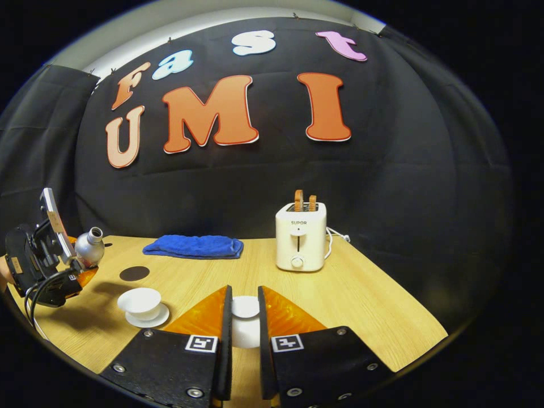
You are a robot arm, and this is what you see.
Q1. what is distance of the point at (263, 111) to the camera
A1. 51.8 cm

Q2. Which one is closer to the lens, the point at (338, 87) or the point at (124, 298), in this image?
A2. the point at (124, 298)

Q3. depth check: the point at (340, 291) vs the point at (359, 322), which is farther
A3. the point at (340, 291)

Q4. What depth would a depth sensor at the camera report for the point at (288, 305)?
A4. 10.9 cm

